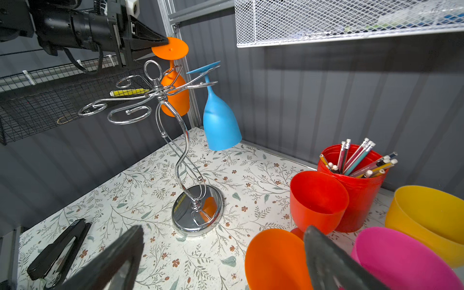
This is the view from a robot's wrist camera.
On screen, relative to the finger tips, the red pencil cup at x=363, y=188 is higher.
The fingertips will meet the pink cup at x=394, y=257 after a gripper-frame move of 21.8 centimetres right, 12.8 centimetres down and 5.8 centimetres forward.
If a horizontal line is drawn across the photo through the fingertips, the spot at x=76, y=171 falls above it.
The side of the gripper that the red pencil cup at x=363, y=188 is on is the right.
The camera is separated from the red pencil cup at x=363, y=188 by 28.7 centimetres.
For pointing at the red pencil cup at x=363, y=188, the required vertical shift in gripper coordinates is down.
